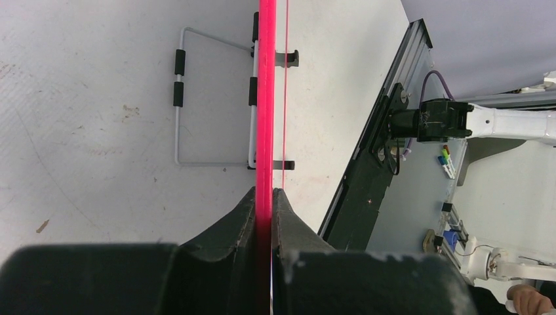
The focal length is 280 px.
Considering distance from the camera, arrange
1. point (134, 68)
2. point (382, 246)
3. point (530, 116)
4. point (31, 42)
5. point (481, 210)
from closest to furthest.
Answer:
1. point (31, 42)
2. point (134, 68)
3. point (530, 116)
4. point (382, 246)
5. point (481, 210)

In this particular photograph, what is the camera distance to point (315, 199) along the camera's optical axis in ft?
1.592

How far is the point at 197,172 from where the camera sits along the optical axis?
0.336 meters

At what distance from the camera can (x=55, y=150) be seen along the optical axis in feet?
0.802

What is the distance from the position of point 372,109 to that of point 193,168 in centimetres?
41.3

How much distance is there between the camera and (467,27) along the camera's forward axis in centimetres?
68.4

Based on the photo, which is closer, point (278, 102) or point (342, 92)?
point (278, 102)

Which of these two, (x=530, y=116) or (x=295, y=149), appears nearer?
(x=295, y=149)

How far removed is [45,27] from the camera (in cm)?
23.5

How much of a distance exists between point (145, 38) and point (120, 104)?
0.238 feet

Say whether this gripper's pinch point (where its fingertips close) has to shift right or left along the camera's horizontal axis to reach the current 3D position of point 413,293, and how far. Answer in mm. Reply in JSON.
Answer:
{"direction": "right", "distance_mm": 20}

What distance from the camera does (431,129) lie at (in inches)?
20.99

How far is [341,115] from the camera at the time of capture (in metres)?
0.520

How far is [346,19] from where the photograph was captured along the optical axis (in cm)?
51.1

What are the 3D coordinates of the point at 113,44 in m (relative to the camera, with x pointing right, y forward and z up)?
(-0.156, 0.269, 0.111)

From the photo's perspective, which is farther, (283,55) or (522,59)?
(522,59)

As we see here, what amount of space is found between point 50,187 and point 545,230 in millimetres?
2395

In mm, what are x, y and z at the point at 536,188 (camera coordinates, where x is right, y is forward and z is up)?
(1767, 1907, -187)

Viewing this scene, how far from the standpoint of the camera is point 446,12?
2.234ft

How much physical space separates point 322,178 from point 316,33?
24.1 centimetres

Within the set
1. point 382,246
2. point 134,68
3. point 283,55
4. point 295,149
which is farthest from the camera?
point 382,246

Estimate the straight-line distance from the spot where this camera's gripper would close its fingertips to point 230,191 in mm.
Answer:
227

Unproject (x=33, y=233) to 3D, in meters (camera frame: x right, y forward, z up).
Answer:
(-0.206, 0.238, -0.062)

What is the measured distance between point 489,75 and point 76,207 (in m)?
0.955

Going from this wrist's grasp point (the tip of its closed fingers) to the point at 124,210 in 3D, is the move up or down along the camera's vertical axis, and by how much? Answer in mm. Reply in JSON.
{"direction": "down", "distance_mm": 33}

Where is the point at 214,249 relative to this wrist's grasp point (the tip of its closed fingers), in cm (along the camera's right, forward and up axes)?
(-1.0, -7.8, -0.5)

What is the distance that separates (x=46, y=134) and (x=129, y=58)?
0.334 ft
